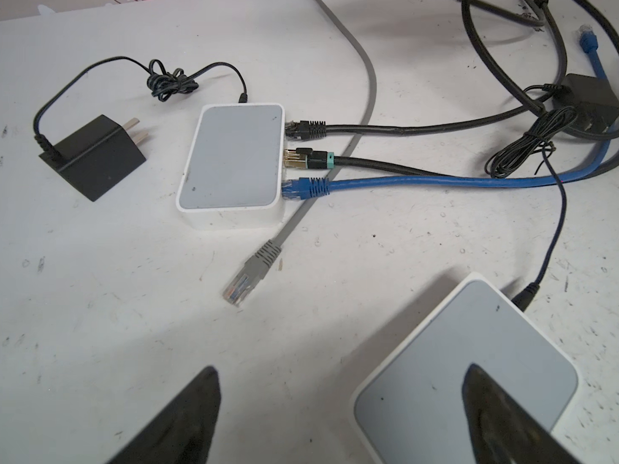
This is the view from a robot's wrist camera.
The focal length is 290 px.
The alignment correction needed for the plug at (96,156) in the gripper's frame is 17 centimetres to the left and 3 centimetres up.
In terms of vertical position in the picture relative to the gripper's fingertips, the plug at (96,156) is further up.
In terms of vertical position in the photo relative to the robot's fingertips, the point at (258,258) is further up.
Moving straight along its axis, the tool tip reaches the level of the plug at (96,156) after 14 centimetres.
